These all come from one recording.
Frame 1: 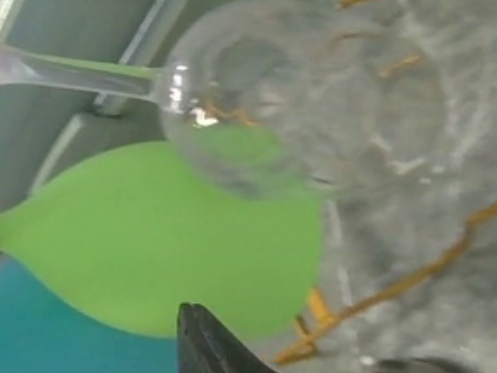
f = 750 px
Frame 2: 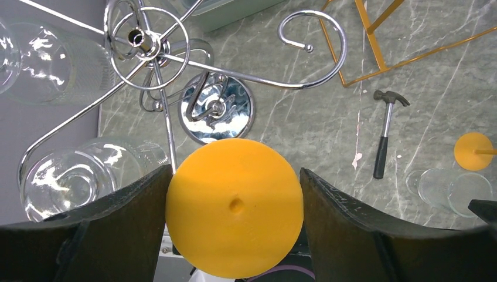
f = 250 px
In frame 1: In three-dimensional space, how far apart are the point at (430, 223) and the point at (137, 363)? 21.8 centimetres
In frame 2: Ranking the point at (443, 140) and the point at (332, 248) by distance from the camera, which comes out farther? The point at (443, 140)
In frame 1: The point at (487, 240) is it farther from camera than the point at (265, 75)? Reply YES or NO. YES
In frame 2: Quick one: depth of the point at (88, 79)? 23.9 centimetres
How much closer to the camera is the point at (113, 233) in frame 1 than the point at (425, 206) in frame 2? 22.4 centimetres
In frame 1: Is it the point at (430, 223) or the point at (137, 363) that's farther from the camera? The point at (430, 223)
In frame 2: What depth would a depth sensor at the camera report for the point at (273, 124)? 49.0 centimetres
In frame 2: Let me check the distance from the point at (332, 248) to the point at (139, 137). 47.4 centimetres
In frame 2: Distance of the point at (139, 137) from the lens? 49.5 centimetres
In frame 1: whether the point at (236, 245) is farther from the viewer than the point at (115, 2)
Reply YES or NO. NO
